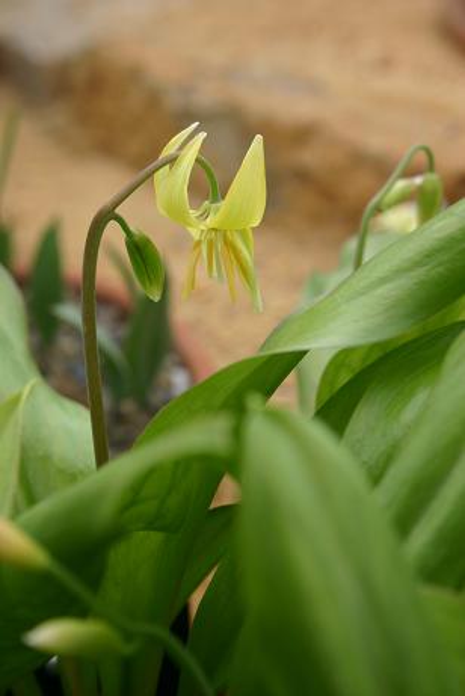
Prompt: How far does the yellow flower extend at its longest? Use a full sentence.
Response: In the real world, the longest dimension of the yellow flower is about 58 mm.

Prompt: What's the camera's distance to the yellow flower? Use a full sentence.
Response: In this image, the depth of the yellow flower is roughly 554 mm.

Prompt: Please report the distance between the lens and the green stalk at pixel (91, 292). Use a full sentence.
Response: The picture puts the green stalk at pixel (91, 292) at a depth of 542 mm.

